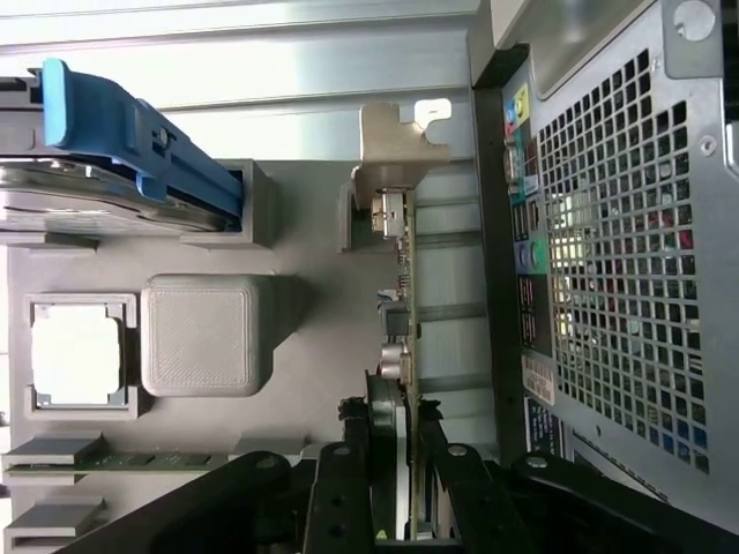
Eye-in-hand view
Looking at this photo, is the spot at pixel (x=122, y=285) or the spot at pixel (x=383, y=435) farther from where the picture was taken?
=> spot at pixel (x=122, y=285)
The spot at pixel (x=624, y=341) is how far from the camera? [cm] Number only.
=> 14.4
How far into the scene is the spot at pixel (x=156, y=423), counting from the camera? [cm] Number only.
=> 24.3
Estimate the distance from the camera to the spot at pixel (x=359, y=255). [cm] Number only.
=> 24.3
How far does the camera sit from the spot at pixel (x=491, y=293)? [cm] Number only.
=> 23.4
Guess how far the spot at pixel (x=344, y=299) is from the lens. [cm] Number only.
=> 24.5
how far between the spot at pixel (x=383, y=435) and the spot at pixel (x=624, y=341)
[cm] Number only.
=> 8.2
